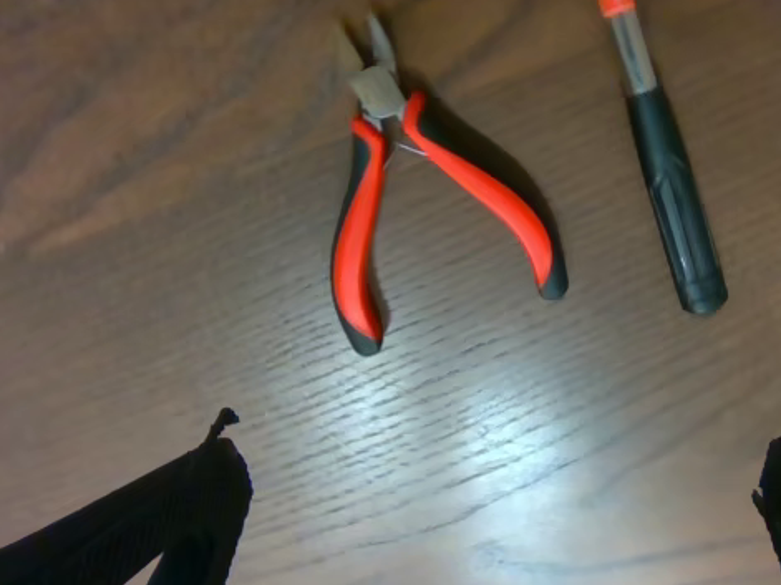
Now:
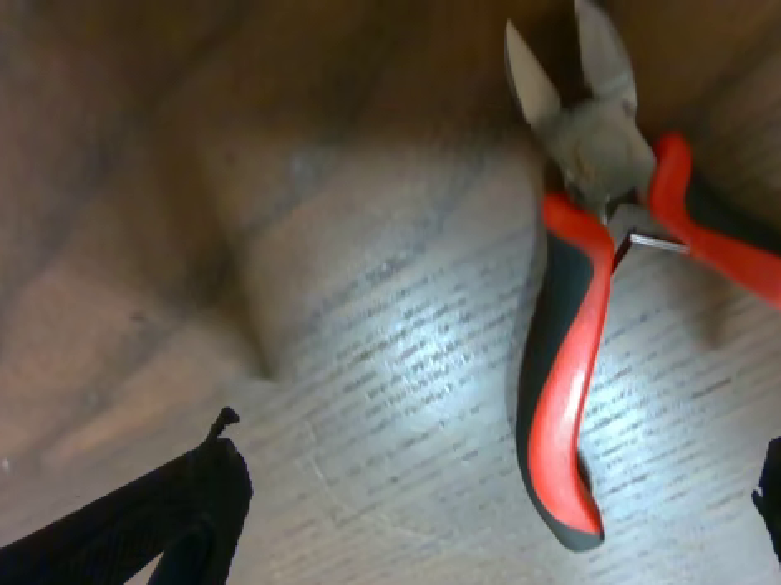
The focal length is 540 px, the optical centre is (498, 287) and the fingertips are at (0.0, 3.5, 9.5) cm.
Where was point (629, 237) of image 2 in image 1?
[397, 144]
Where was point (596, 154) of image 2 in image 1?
[375, 94]
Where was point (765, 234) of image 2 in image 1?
[472, 154]
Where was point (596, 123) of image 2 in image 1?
[375, 78]
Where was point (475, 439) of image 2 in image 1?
[311, 276]
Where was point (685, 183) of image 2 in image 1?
[418, 114]
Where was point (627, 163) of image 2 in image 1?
[391, 101]
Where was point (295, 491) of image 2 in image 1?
[190, 300]
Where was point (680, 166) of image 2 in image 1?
[417, 105]
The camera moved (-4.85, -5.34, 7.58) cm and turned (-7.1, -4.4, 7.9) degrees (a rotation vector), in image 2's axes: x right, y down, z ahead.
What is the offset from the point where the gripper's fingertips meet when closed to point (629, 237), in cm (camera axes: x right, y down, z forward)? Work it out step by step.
Match in image 1: (397, 144)
Lens distortion: small
Without the rotation = (397, 144) rotated by (7.1, 4.4, -7.9) degrees = (412, 85)
Parallax in x = 412 - 629 = -217 px
Pixels from centre = 412 - 498 = -86 px
Depth = (focal length * move right - pixels from centre * move ahead) / parallax = (540 * (-4.85) - (-86) * 7.58) / (-217) = (-2619 - (-651.88)) / (-217) = -1967.12 / (-217) = 9.1 cm
Right of the camera = (x - centre x) * depth / focal length = (629 - 498) * 9.1 / 540 = 2.2 cm
Down from the camera = (y - centre y) * depth / focal length = (237 - 287) * 9.1 / 540 = -0.8 cm
Offset = (right, down, depth) - fingertips = (2.2, -0.8, 9.1) - (0.0, 3.5, 9.5) = (2.2, -4.3, -0.4) cm
Between the fingers? no
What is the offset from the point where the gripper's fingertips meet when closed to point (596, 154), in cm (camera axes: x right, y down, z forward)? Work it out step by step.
Match in image 1: (375, 94)
Lens distortion: small
Without the rotation = (375, 94) rotated by (7.1, 4.4, -7.9) degrees = (382, 36)
Parallax in x = 382 - 596 = -214 px
Pixels from centre = 382 - 498 = -116 px
Depth = (focal length * move right - pixels from centre * move ahead) / parallax = (540 * (-4.85) - (-116) * 7.58) / (-214) = (-2619 - (-879.28)) / (-214) = -1739.72 / (-214) = 8.1 cm
Right of the camera = (x - centre x) * depth / focal length = (596 - 498) * 8.1 / 540 = 1.5 cm
Down from the camera = (y - centre y) * depth / focal length = (154 - 287) * 8.1 / 540 = -2.0 cm
Offset = (right, down, depth) - fingertips = (1.5, -2.0, 8.1) - (0.0, 3.5, 9.5) = (1.5, -5.5, -1.4) cm
Between the fingers? no
